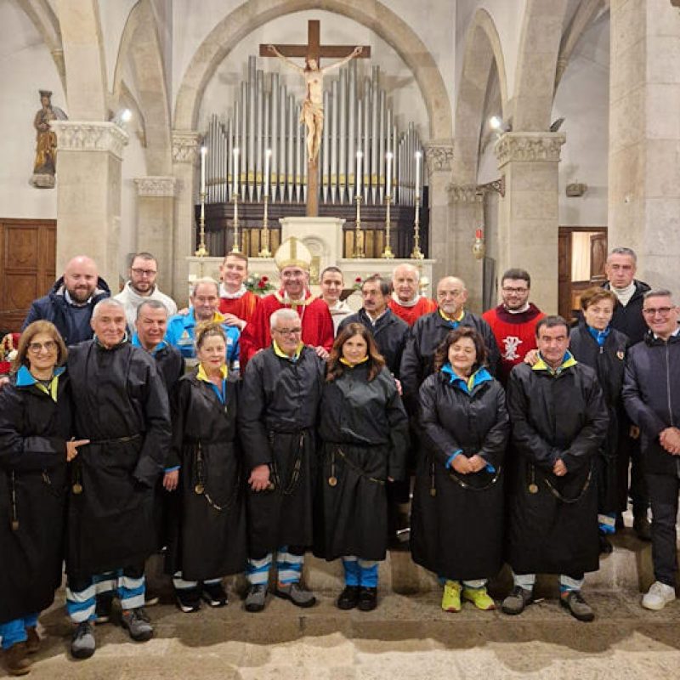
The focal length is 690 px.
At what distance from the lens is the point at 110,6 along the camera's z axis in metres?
9.32

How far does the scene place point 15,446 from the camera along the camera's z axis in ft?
9.53

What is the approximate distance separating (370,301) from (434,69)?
10.8 meters

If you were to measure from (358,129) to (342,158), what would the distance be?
72cm

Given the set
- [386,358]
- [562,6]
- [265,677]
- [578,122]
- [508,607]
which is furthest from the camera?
[578,122]

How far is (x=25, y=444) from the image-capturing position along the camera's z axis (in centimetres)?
293

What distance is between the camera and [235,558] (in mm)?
3424

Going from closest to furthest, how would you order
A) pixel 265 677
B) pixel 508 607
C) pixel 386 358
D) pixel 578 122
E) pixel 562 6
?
1. pixel 265 677
2. pixel 508 607
3. pixel 386 358
4. pixel 562 6
5. pixel 578 122

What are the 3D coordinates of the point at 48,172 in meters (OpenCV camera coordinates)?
(-5.51, -3.16, 13.11)

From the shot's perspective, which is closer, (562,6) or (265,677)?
(265,677)

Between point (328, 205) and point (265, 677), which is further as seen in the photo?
point (328, 205)

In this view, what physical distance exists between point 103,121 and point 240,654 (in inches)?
299

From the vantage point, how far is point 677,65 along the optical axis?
4.72m

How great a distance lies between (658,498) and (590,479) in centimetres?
45

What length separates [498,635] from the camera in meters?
3.28

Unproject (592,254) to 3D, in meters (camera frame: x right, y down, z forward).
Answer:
(4.97, -1.68, 13.60)

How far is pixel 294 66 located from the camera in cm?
1132

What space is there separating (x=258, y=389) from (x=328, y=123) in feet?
36.5

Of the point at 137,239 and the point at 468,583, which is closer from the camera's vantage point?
the point at 468,583

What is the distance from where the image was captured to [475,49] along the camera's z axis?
1234 cm

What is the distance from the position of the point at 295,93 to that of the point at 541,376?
39.8 ft

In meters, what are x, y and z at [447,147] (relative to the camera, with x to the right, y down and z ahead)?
(2.11, -3.77, 13.56)

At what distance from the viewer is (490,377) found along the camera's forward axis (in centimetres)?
351
